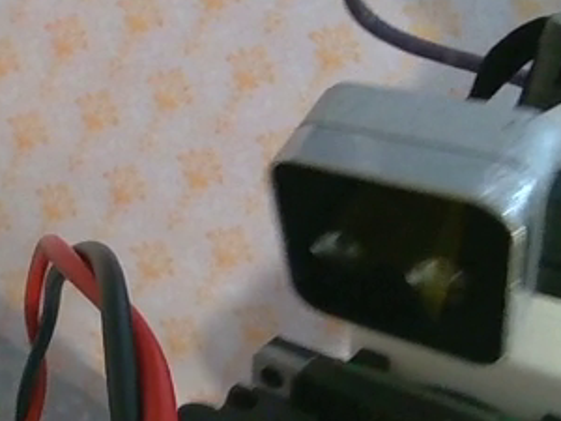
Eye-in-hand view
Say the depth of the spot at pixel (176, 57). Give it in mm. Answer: Approximately 816mm
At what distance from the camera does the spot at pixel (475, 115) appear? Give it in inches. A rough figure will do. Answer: Approximately 5in
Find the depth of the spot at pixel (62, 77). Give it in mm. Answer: Approximately 844mm
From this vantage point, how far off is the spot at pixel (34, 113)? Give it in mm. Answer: Approximately 857mm
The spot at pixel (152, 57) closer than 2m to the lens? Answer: Yes
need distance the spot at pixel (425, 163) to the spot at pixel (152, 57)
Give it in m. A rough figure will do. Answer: Approximately 0.74m
